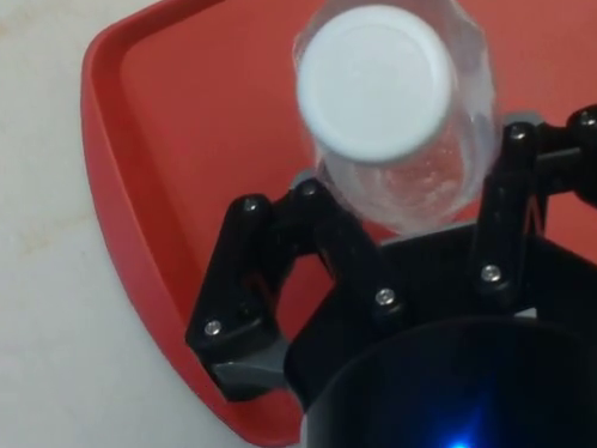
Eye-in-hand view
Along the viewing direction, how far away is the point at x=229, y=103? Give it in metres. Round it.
0.43 metres or so.

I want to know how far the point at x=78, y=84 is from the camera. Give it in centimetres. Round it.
Estimated at 44 centimetres.

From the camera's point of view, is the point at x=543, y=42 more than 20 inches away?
nope

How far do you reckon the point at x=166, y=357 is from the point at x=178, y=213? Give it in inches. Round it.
Best guess: 3 inches.

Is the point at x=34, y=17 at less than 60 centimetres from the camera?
yep

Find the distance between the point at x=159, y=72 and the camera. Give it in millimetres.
About 429 millimetres from the camera.

